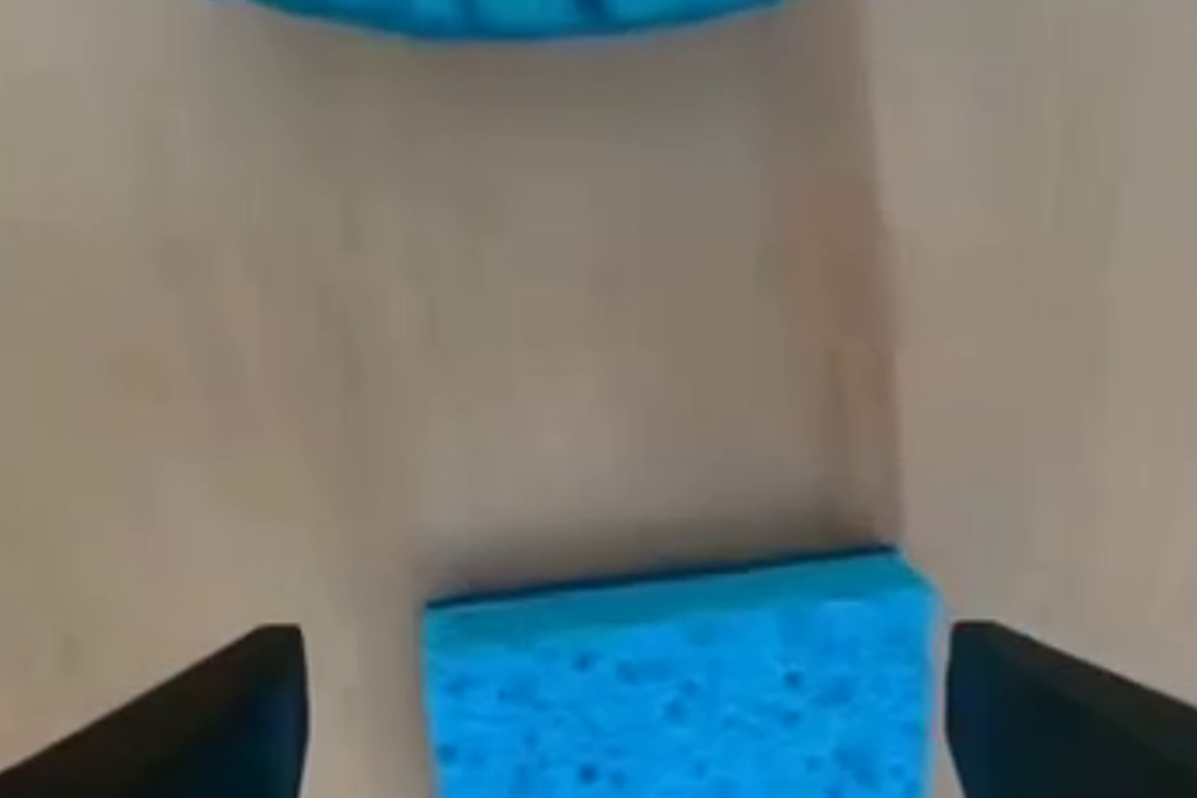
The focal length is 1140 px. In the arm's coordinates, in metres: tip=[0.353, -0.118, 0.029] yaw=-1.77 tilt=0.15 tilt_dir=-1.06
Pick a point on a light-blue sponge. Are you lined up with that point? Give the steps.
Light-blue sponge: pixel (684, 715)
Going straight down, the gripper lands at: (593, 586)
Error right in the image ≈ 0.011 m
Error up in the image ≈ -0.016 m
Image right, in the arm's axes = (cos(yaw), sin(yaw)) = (cos(-1.77), sin(-1.77)) = (-0.198, -0.980)
Image up, in the arm's axes = (-sin(yaw), cos(yaw)) = (0.980, -0.198)
Move = error right × image right + error up × image up = 0.011 × (-0.198, -0.980) + (-0.016) × (0.980, -0.198) = (-0.018, -0.008) m
Goal = tip + move = (0.353, -0.118) + (-0.018, -0.008) = (0.335, -0.126) m
Length of the move = √((-0.018)² + (-0.008)²) = 0.01970 m
Lined up (within 0.02 m)? 0.01970 < 0.02, so yes
